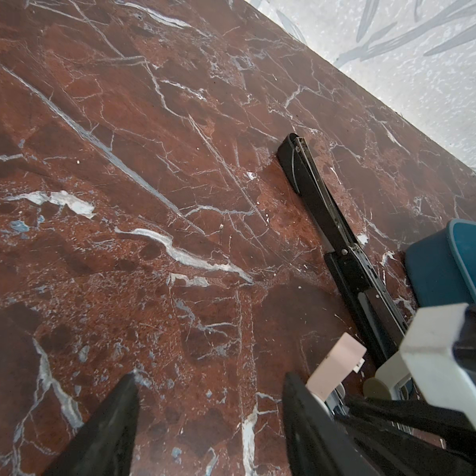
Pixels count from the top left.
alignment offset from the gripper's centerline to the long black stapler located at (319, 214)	12.9 cm right, then 2.7 cm down
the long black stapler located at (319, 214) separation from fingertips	25.4 cm
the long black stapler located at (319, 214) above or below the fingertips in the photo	above
